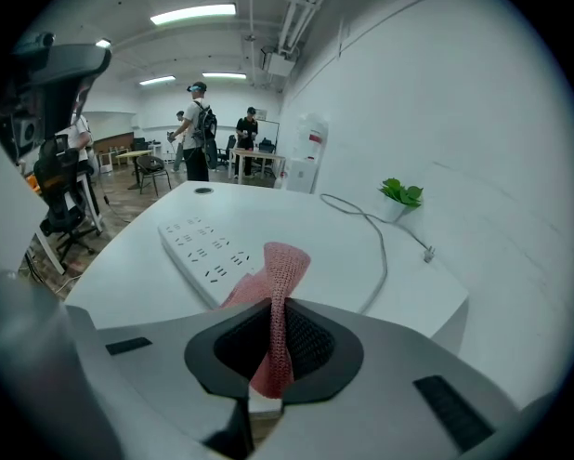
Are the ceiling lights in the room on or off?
On

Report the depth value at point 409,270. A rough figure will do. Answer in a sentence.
The range from the camera to point 409,270 is 283 millimeters.

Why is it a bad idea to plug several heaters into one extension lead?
It can overload and catch fire

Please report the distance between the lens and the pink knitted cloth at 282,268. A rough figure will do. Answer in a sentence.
In camera coordinates, the pink knitted cloth at 282,268 has a depth of 116 millimeters.

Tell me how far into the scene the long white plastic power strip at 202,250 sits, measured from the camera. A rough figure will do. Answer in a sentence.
The distance between the lens and the long white plastic power strip at 202,250 is 176 millimeters.

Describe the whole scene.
A gripper holds a piece of pink cloth over a white table next to a white wall, with a power strip, a grey cable and a small green plant on the table. Behind it is a bright office-like room with chairs, tables and a few people standing. One of the people is wearing a backpack.

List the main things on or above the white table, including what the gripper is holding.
Power strip, cable, potted plant, pink cloth

